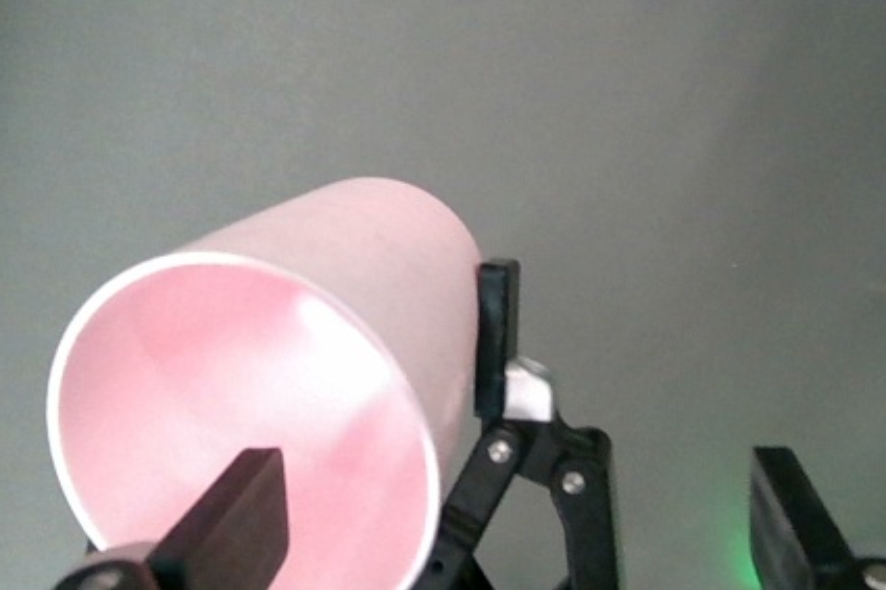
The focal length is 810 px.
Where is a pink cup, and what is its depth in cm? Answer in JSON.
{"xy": [311, 330], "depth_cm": 22.6}
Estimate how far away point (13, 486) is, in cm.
71.4
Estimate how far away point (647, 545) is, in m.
0.753
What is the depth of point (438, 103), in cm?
55.6
